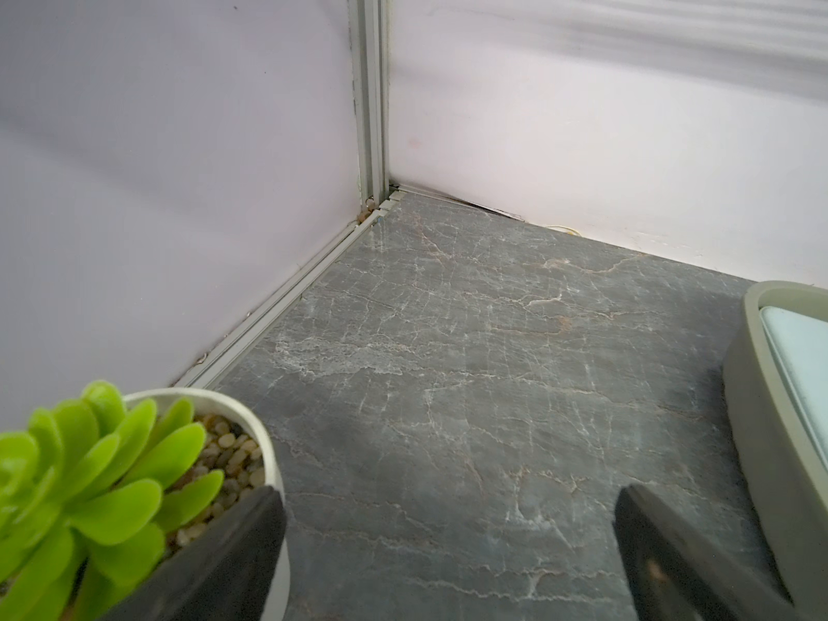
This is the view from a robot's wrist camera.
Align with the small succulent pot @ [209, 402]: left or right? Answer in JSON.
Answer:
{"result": "left"}
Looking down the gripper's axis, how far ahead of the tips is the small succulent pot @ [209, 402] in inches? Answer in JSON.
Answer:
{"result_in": 1.6}
